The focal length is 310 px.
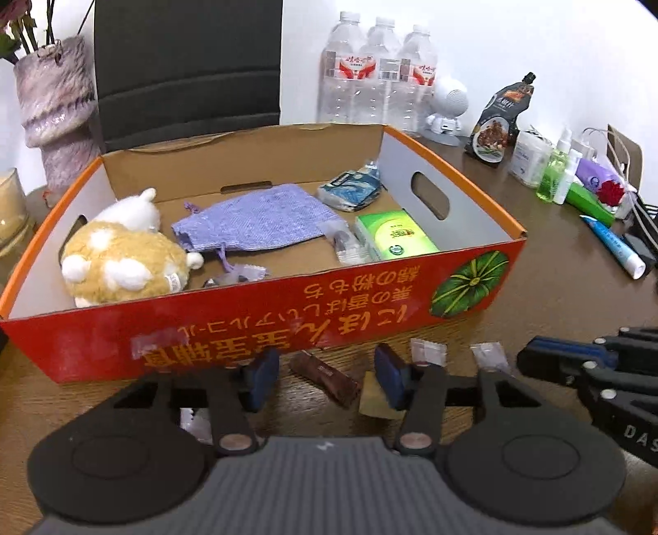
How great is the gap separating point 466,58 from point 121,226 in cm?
65.5

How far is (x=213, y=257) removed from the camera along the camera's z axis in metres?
0.236

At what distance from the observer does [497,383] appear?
8.1cm

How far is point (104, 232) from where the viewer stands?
17.0cm

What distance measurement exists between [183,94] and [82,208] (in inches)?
8.21

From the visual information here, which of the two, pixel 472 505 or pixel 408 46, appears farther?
pixel 408 46

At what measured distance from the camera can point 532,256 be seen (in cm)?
27.7

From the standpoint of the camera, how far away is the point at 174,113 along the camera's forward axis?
0.328 m

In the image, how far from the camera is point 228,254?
0.782 feet

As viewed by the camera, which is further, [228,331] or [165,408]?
[228,331]

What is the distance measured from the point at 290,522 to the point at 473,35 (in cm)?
71.9

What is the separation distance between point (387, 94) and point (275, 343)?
18.81 inches

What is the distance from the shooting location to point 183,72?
0.294 metres

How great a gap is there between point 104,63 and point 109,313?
366mm

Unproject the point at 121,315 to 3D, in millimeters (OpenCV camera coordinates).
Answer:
(-92, 17, 115)

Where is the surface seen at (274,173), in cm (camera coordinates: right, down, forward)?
(-5.8, -11.4, 32.3)

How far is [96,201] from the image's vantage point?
235 millimetres

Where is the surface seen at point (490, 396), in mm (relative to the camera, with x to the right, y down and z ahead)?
(45, 34, 73)

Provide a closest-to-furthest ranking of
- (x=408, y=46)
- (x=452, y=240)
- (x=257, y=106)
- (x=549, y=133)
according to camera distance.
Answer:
(x=452, y=240), (x=257, y=106), (x=408, y=46), (x=549, y=133)

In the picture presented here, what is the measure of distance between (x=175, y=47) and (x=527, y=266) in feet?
1.564

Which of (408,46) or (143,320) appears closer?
(143,320)

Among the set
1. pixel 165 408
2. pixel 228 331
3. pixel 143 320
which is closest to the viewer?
pixel 165 408

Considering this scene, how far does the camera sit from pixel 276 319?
14.7 centimetres
